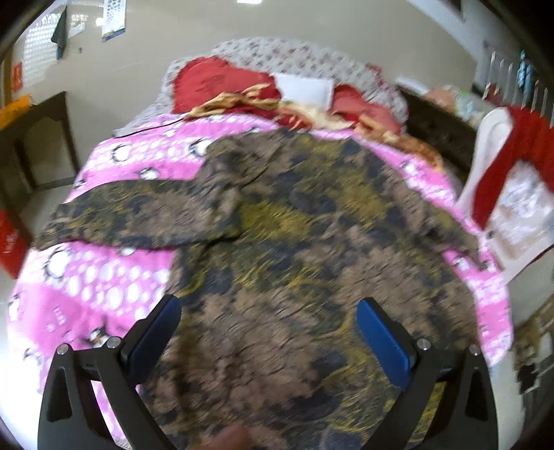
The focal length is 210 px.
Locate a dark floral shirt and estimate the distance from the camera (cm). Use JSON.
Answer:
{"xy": [294, 242], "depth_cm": 26.2}

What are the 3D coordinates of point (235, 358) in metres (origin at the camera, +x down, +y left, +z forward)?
(0.109, 0.029, 0.166)

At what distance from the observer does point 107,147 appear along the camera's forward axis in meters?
0.341

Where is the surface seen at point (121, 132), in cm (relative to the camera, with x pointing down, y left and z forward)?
(-39.1, 55.3, 58.8)

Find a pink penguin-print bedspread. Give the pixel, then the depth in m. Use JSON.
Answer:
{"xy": [87, 277], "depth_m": 0.177}

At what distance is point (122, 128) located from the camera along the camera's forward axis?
2.055 ft

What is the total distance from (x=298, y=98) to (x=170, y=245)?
836 millimetres

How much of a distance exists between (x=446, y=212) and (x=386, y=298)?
30.6cm

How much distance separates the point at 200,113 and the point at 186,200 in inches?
10.76

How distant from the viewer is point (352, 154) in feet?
1.204

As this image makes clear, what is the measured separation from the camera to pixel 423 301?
0.694 feet

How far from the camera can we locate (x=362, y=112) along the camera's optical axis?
0.815 metres

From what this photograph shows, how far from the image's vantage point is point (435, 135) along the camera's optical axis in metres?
0.881

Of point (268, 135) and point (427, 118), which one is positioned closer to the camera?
point (268, 135)

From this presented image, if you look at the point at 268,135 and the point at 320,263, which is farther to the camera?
the point at 268,135

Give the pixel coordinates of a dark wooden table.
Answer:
(38,138)

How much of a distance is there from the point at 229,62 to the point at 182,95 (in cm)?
27.9

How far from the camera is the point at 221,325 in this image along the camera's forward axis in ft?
0.609

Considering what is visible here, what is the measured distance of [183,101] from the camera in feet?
2.280

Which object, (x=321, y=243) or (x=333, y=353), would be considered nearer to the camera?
(x=333, y=353)
